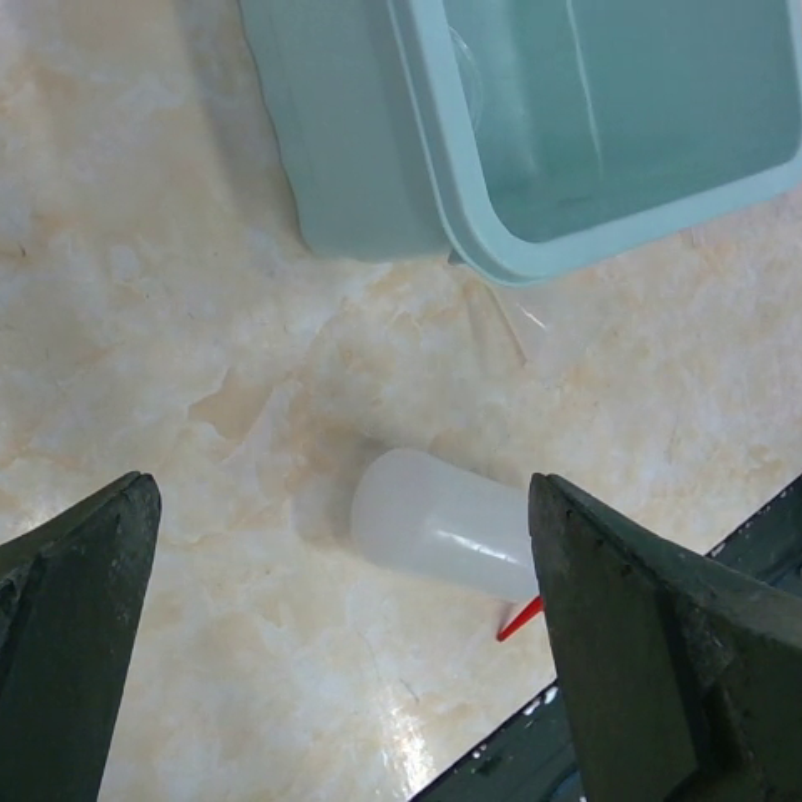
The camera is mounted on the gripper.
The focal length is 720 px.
### In a selfie-style mirrored version of this photo, is the teal bin near <523, 134> on the left side? Answer in JSON.
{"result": "yes"}

### After spinning the image half a turn, is the teal bin near <523, 134> on the right-hand side? Answer in JSON.
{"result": "no"}

